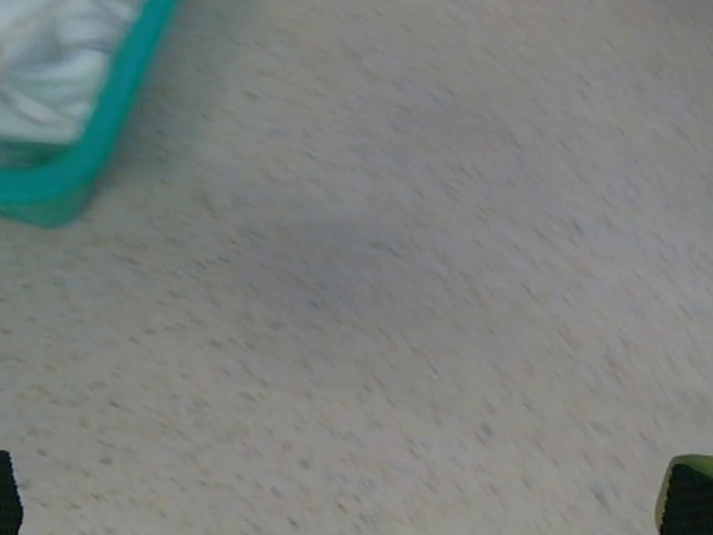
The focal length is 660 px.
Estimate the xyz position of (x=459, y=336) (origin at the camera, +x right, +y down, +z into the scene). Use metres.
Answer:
(0.055, 0.037, 0.359)

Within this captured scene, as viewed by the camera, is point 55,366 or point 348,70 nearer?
point 55,366

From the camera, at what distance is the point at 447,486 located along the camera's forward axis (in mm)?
325

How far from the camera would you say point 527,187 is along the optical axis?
40.8 cm

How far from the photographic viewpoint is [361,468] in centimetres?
32.0

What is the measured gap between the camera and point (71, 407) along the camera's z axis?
0.997 ft

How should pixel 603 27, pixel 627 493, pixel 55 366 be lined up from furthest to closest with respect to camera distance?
pixel 603 27 > pixel 627 493 > pixel 55 366

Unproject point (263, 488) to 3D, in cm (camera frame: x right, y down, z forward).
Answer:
(-4.3, 10.2, 30.7)

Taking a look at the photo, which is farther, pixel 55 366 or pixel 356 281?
pixel 356 281

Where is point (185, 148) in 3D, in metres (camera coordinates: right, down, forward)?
(-0.098, -0.069, 0.372)

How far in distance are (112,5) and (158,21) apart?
114 mm

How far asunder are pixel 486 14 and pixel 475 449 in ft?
0.986

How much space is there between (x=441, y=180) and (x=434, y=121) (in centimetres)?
4.4

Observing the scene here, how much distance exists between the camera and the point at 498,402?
348 mm

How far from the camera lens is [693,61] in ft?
1.590

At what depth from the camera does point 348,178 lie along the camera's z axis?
385 millimetres

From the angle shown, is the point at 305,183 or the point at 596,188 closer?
the point at 305,183

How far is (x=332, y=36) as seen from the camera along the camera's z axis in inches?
16.82

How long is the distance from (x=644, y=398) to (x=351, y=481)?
16.8cm

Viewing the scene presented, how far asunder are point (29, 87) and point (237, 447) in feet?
0.694

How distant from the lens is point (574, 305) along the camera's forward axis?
380 millimetres

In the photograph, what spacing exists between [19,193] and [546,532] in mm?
281

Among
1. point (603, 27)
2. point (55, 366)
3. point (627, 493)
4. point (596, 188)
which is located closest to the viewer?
point (55, 366)
